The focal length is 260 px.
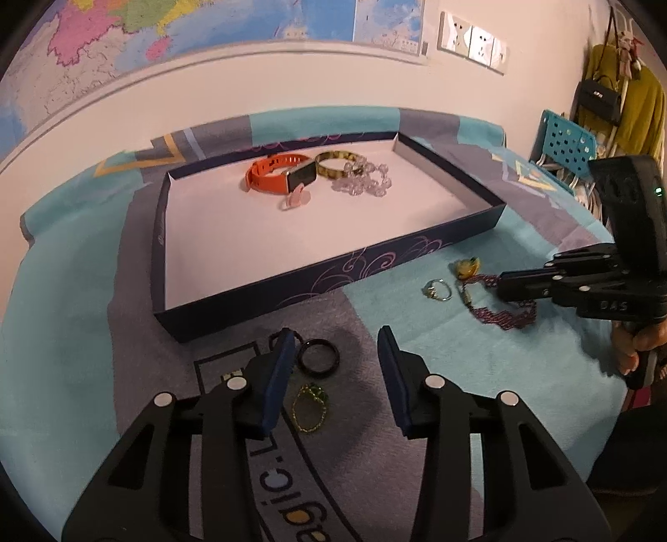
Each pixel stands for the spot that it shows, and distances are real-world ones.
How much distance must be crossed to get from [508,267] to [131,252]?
0.335m

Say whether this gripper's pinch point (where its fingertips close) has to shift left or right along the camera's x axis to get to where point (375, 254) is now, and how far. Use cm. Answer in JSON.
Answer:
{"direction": "right", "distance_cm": 2.5}

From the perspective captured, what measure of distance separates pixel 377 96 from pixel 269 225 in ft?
1.062

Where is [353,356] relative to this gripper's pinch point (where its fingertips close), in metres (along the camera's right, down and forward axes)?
(0.010, 0.014, 0.006)

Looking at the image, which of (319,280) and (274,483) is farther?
(319,280)

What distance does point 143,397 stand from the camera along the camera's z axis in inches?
4.01

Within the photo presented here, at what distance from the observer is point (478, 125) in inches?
18.30

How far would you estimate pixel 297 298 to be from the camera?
15.3 cm

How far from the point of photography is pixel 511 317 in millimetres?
156

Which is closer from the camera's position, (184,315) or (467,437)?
(467,437)

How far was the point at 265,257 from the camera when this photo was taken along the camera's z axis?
17.8 cm

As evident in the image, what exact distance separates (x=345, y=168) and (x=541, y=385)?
10.93 inches

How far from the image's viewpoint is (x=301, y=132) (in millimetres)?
336

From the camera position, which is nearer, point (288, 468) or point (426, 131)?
point (288, 468)

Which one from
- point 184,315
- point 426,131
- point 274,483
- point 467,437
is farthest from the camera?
point 426,131

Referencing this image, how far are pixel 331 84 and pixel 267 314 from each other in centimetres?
35.3

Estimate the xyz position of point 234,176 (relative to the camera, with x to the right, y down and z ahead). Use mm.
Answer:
(-110, -100, 249)

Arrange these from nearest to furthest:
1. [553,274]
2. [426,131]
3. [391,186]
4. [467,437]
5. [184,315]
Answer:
[467,437] → [184,315] → [553,274] → [391,186] → [426,131]

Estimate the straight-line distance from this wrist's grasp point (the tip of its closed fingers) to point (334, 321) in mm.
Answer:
21

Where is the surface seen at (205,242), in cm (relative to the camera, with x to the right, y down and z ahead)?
(-10.4, -2.2, 18.5)

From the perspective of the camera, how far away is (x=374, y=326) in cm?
15.0

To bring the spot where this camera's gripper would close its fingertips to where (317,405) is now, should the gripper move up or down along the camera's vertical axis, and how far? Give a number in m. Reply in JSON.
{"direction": "down", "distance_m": 0.034}

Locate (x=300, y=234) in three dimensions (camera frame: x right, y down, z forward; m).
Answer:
(-0.027, -0.027, 0.197)

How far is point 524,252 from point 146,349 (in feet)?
1.072

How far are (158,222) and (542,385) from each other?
0.304 metres

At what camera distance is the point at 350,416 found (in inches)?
4.46

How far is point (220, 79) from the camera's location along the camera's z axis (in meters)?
0.247
